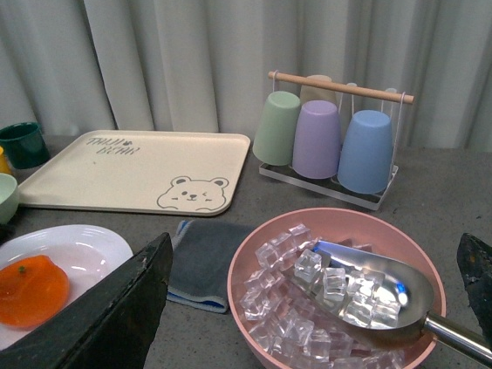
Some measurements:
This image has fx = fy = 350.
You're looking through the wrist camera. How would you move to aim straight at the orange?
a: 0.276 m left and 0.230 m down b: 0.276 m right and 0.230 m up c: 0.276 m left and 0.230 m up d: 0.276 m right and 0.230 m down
a: 0.276 m left and 0.230 m down
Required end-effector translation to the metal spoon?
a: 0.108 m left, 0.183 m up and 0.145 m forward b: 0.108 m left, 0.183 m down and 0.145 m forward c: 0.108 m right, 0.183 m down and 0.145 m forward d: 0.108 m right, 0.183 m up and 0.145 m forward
c: 0.108 m right, 0.183 m down and 0.145 m forward
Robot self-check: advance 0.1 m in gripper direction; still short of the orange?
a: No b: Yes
b: Yes
